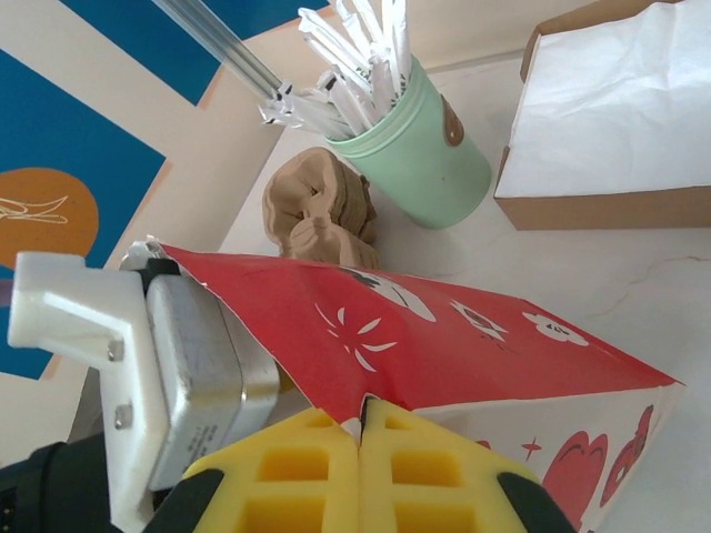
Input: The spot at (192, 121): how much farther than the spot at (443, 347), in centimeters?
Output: 65.9 centimetres
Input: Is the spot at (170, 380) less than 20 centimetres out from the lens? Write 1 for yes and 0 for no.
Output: 1
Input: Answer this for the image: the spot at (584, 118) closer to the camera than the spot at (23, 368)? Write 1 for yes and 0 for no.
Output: 1
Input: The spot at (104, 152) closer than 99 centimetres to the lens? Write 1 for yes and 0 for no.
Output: 1
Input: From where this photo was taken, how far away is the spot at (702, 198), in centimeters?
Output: 29.1 centimetres
